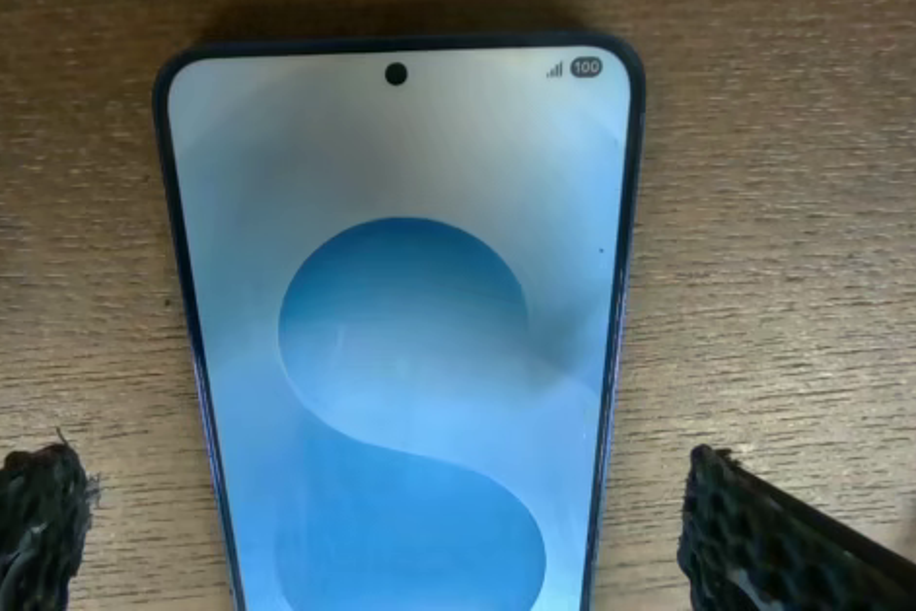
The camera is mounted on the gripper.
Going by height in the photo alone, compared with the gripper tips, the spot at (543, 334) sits higher.
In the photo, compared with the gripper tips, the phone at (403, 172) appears higher.
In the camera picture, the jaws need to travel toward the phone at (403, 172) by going up.
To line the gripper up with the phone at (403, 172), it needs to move 0.2 centimeters to the right.
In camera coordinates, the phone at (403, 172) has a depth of 10.1 centimeters.
